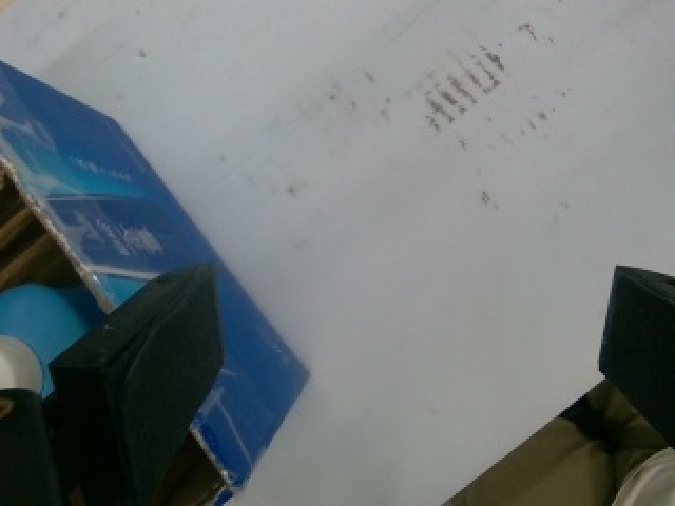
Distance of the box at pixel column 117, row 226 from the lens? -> Roughly 23.4 centimeters.
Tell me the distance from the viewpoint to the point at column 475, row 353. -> Roughly 33.9 centimeters.
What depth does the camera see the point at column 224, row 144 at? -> Roughly 35.2 centimeters.
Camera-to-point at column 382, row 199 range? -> Roughly 34.3 centimeters.
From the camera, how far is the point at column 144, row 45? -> Roughly 35.7 centimeters.
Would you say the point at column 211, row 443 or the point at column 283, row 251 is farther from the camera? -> The point at column 283, row 251.
